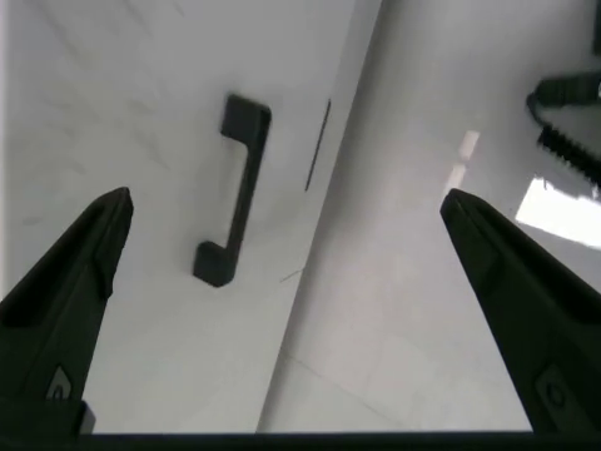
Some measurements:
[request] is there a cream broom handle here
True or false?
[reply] false
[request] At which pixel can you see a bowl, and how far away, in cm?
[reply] not visible
